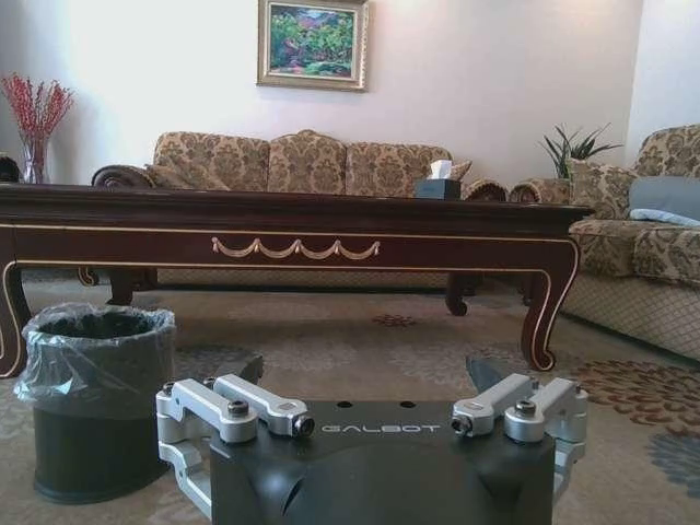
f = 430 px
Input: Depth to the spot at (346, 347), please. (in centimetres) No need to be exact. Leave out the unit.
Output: 148
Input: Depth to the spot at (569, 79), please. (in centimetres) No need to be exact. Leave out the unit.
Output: 332
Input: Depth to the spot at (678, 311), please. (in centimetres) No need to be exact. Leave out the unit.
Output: 137
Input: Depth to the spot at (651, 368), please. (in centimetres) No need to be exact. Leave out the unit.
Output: 135
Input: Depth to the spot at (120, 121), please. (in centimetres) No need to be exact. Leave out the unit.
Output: 300
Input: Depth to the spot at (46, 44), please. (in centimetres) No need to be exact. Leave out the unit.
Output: 288
